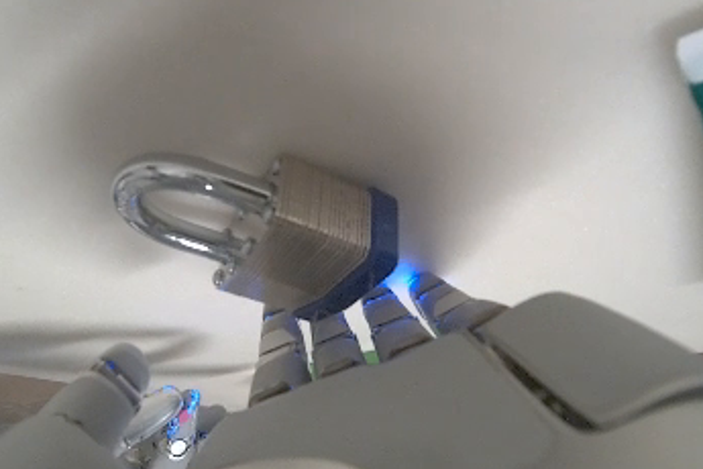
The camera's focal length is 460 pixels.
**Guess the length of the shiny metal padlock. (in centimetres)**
7.0 cm

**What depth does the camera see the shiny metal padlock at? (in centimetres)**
10.9 cm

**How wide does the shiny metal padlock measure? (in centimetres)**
3.9 cm

